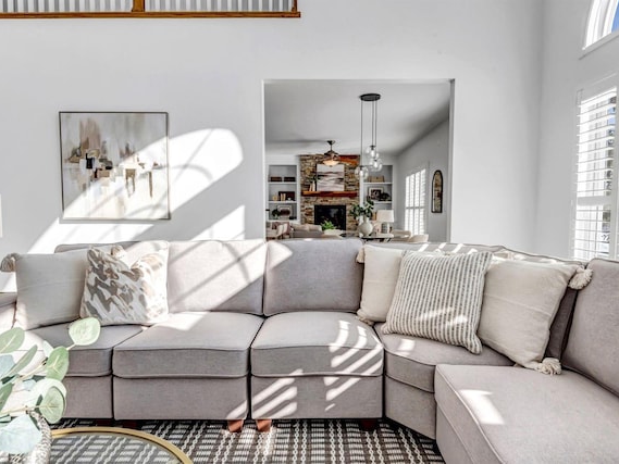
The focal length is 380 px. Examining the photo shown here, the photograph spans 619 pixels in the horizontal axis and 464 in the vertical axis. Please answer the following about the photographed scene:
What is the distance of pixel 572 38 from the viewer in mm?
2903

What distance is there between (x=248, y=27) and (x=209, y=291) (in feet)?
8.00

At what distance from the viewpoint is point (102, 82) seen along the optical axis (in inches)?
138

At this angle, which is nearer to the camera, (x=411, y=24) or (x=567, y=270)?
(x=567, y=270)

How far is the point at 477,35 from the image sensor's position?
133 inches

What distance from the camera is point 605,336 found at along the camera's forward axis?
136 cm

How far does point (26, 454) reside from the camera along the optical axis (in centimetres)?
95

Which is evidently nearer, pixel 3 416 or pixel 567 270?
pixel 3 416

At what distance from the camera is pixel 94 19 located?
347 centimetres

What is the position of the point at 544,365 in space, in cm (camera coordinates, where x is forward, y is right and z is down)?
(154, 96, 55)

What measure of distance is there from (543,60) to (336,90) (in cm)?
241

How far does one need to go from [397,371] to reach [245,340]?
0.74 metres

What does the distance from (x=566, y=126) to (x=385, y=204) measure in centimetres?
801

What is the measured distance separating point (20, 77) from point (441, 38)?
149 inches

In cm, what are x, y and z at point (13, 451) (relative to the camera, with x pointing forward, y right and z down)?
(78, -58, 43)

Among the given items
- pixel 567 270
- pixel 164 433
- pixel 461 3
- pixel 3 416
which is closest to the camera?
pixel 3 416

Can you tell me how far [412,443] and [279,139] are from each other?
7.18 m

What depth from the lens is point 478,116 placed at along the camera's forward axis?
344 centimetres

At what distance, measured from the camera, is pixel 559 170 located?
3.10 meters

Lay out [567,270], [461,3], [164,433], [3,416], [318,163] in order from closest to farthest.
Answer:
[3,416], [567,270], [164,433], [461,3], [318,163]

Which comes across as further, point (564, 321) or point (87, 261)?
point (87, 261)

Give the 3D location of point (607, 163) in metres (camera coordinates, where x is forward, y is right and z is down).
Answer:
(2.53, 2.03, -0.47)

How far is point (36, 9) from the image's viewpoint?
140 inches
